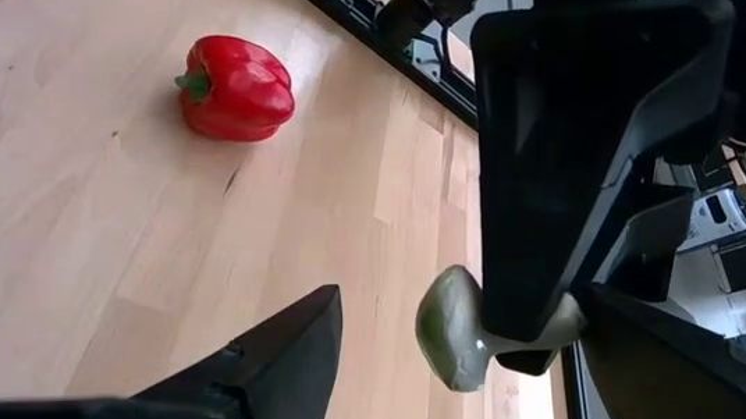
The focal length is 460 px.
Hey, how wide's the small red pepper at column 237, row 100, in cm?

Maybe 8.4 centimetres.

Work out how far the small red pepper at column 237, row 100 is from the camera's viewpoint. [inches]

14.1 inches.

